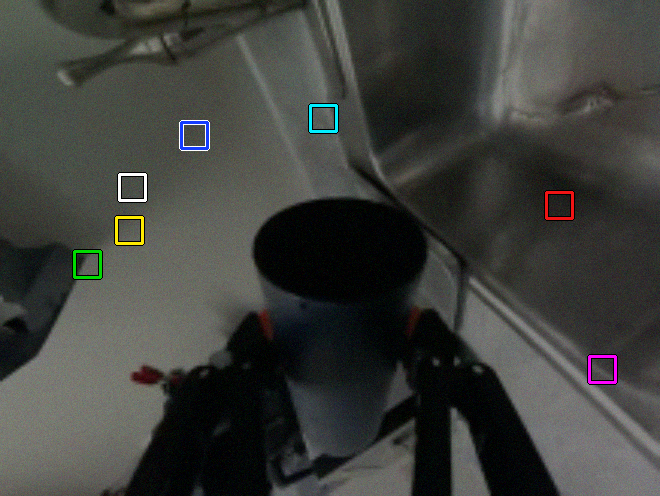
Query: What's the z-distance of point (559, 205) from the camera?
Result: 27.0 centimeters.
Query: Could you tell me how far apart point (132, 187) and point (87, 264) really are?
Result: 18.5 centimeters.
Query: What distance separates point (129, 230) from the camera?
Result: 46.5 centimeters.
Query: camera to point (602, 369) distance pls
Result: 17.7 centimeters.
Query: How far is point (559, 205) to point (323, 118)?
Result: 37.2 centimeters.
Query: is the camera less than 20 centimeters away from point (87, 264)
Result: No.
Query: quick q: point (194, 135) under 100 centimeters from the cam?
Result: Yes.
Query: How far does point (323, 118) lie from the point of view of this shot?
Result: 44.6 centimeters.
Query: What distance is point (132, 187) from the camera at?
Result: 42.6 centimeters.
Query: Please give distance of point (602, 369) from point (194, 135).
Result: 57.1 centimeters.
